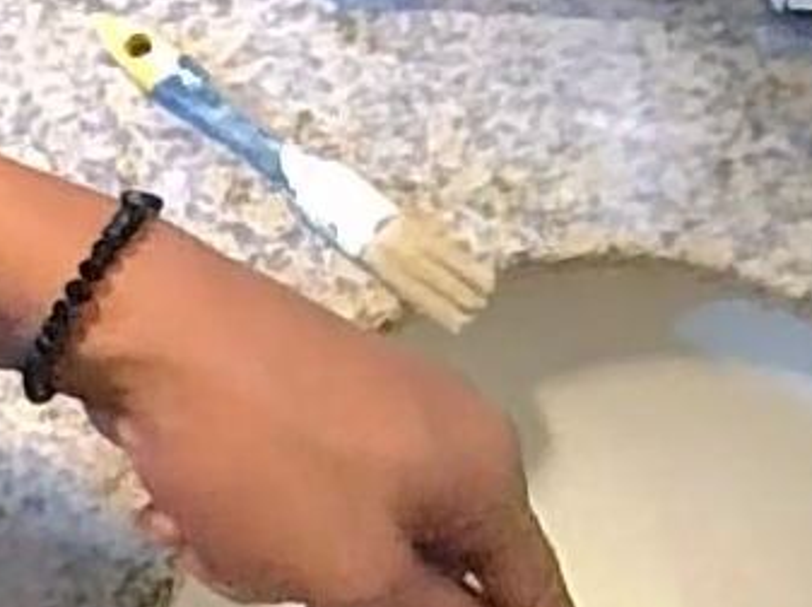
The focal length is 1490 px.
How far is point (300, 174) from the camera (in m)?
0.524
